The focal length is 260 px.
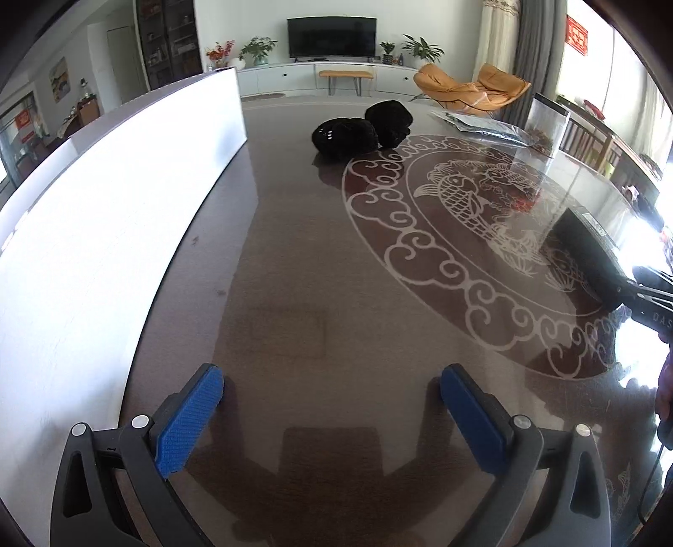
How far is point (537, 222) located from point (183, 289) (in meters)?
0.30

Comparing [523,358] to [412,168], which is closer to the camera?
[523,358]

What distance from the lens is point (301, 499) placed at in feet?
0.27

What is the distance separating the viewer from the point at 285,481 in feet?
0.28

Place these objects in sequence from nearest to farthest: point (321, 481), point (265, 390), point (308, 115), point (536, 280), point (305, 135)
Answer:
point (321, 481) < point (265, 390) < point (536, 280) < point (305, 135) < point (308, 115)

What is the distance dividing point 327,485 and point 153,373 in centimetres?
10.4

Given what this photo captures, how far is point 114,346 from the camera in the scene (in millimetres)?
99

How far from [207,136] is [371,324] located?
0.679 feet

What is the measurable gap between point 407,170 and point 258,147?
166 mm

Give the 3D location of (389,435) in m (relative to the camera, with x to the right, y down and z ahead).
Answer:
(0.026, 0.063, 0.098)

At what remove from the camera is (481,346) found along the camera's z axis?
0.394 feet

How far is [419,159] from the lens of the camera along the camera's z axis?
23.6cm

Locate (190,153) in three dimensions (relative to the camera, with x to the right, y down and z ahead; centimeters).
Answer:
(-10.9, -10.8, 16.1)

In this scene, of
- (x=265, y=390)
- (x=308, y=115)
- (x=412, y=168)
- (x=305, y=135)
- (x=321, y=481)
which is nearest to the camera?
(x=321, y=481)

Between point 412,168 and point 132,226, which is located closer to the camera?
point 132,226

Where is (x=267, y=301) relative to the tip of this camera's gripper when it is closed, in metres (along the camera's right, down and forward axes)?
(-0.034, -0.030, 0.007)

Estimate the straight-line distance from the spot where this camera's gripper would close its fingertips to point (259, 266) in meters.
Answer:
0.07

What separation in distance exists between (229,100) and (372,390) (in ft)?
0.95

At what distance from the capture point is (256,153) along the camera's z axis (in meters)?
0.24

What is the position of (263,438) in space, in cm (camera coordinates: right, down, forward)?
(-2.9, 6.4, 9.7)

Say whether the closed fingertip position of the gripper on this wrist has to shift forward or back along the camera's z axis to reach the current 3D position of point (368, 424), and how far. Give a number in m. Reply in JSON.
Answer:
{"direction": "back", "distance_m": 0.029}

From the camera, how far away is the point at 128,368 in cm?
10.8

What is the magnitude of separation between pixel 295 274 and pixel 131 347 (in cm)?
10.8

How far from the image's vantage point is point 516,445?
0.05 m

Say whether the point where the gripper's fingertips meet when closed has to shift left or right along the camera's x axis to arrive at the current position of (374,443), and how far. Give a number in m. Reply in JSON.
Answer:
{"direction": "right", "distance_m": 0.020}

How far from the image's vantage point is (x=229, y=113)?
21.0cm

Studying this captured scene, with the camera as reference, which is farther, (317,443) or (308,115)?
(308,115)
